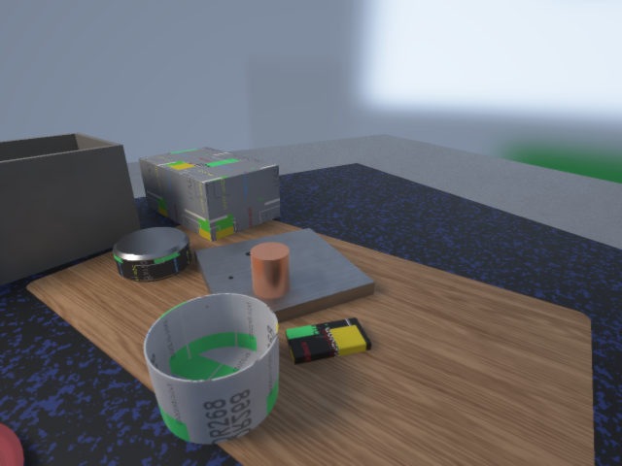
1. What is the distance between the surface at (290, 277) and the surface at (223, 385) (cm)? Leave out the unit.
18.4
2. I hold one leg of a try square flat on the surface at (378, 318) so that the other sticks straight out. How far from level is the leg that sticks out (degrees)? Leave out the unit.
90
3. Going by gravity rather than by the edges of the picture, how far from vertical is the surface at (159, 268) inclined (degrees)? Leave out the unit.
0
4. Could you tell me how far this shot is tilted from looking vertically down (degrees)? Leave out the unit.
65
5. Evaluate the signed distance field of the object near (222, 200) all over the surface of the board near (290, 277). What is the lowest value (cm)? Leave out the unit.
4.9
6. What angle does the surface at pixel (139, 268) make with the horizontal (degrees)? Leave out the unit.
90
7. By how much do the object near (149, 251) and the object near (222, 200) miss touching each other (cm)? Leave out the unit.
4.1
